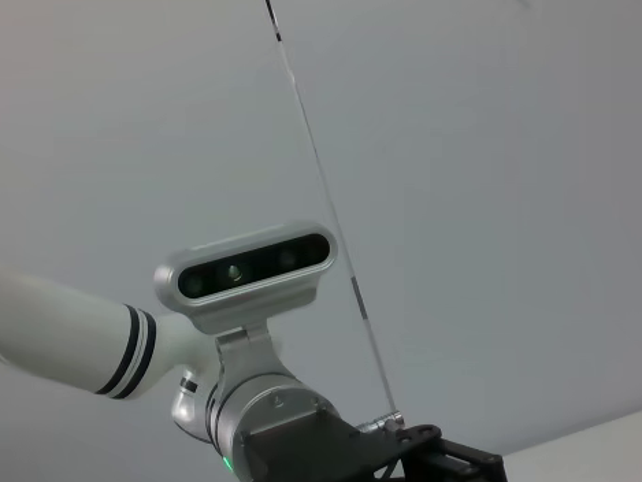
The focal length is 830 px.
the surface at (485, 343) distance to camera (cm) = 88
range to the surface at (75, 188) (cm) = 86
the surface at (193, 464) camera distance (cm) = 87
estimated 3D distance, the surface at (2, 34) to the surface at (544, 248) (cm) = 60
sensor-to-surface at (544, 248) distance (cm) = 87
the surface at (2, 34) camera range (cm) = 85
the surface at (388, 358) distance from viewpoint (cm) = 88
